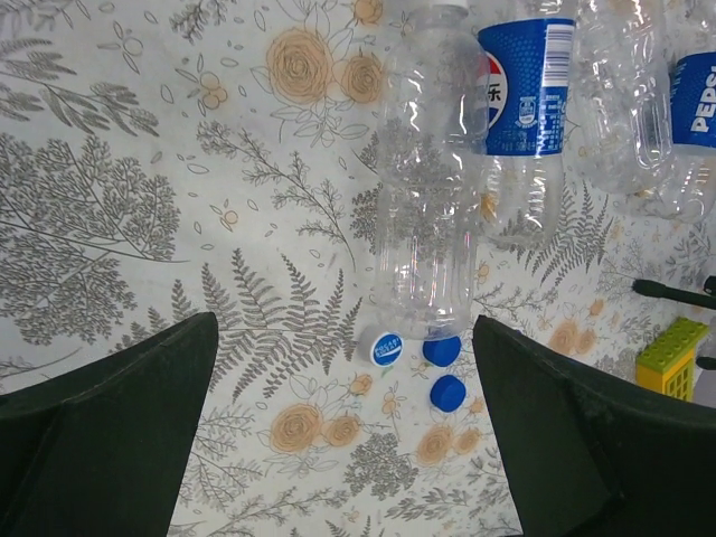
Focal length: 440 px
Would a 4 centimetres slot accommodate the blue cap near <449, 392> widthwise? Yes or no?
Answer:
Yes
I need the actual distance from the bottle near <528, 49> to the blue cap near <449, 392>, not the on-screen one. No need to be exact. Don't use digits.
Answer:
Twenty-six centimetres
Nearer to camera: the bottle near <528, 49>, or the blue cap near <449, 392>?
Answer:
The bottle
